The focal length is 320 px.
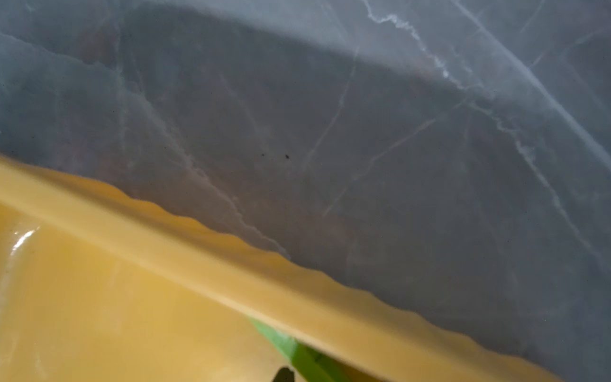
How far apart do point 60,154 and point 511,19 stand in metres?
0.172

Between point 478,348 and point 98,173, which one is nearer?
point 478,348

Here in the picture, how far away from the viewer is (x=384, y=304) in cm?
10.4

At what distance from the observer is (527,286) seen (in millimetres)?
97

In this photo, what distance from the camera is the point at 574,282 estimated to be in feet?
0.309

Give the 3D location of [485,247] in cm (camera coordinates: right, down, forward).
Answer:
(5.9, 1.7, 9.9)

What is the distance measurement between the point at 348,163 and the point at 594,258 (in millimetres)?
83

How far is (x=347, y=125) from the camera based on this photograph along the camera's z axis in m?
0.111

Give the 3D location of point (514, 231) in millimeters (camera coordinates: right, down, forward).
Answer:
(68, 12, 98)

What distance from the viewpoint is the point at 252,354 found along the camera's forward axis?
0.363ft

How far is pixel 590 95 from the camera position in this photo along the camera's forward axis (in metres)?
0.096

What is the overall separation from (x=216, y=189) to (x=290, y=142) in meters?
0.031

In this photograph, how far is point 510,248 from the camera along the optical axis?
0.098 metres

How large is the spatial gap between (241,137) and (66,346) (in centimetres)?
10.0

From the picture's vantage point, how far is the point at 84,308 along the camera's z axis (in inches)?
4.93

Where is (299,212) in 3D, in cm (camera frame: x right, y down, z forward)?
(-0.2, 0.7, 11.2)

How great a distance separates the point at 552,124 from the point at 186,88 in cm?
12.7

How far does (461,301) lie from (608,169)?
0.060m

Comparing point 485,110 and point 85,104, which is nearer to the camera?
point 485,110

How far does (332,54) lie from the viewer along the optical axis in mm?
114

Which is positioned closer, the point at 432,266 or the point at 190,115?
the point at 432,266
